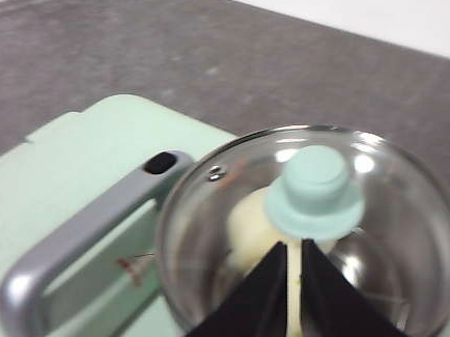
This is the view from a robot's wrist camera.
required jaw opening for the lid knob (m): 0.042
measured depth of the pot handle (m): 0.235
